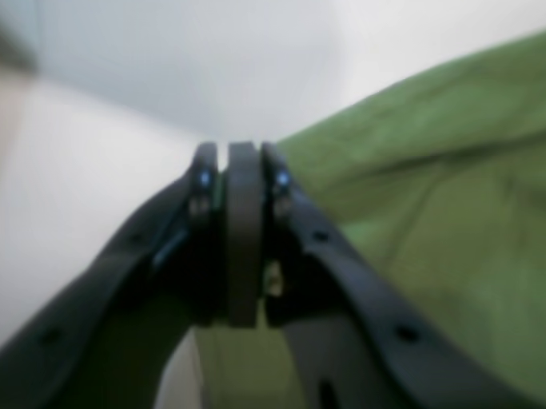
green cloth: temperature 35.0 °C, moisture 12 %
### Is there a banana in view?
No, there isn't.

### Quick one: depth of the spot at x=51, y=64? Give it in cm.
It's roughly 24.4 cm from the lens.

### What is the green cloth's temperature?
The green cloth's temperature is 35.0 °C.

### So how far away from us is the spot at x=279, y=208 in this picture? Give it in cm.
It's roughly 9.6 cm from the lens.

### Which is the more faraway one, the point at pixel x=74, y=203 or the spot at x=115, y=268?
The point at pixel x=74, y=203 is the farther one.

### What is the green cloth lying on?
The green cloth is lying on a pale, whitish surface.

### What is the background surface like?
It is a plain, pale white or light grey surface.

